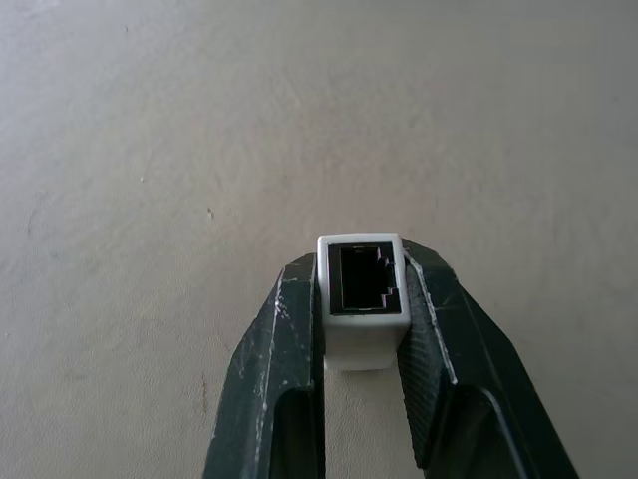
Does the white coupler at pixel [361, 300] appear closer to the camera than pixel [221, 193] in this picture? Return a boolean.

true

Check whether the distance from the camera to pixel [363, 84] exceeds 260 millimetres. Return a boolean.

false

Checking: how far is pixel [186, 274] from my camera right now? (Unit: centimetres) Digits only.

11.7

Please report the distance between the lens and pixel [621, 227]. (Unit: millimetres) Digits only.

124

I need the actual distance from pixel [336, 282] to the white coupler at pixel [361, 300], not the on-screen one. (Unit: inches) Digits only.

0.4

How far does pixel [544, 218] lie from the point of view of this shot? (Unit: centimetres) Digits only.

12.6

